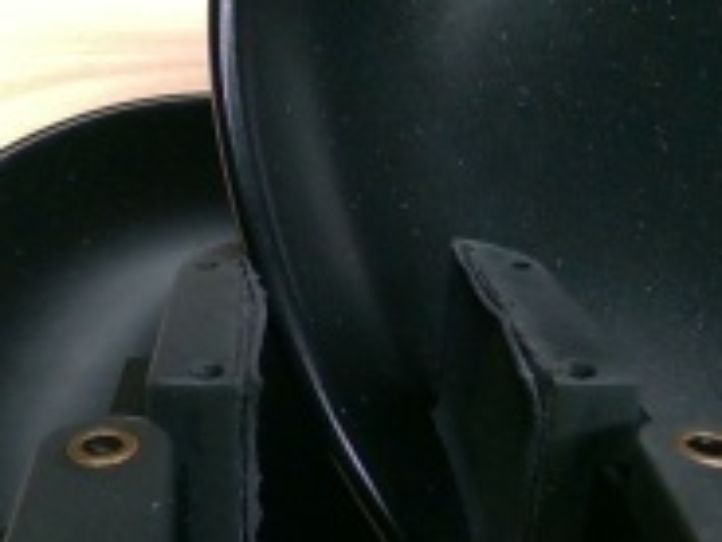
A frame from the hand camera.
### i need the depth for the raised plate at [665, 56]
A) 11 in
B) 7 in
B

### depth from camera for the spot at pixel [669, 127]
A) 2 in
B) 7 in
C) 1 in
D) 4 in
B

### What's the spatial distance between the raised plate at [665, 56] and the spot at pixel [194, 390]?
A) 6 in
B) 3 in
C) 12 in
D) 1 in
A

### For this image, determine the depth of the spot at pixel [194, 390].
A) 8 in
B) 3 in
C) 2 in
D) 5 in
B

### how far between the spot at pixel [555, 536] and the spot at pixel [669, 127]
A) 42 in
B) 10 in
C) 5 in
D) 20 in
C

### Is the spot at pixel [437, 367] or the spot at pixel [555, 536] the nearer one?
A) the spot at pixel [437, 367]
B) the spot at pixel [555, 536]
B

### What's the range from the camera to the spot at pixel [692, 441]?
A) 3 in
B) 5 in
A

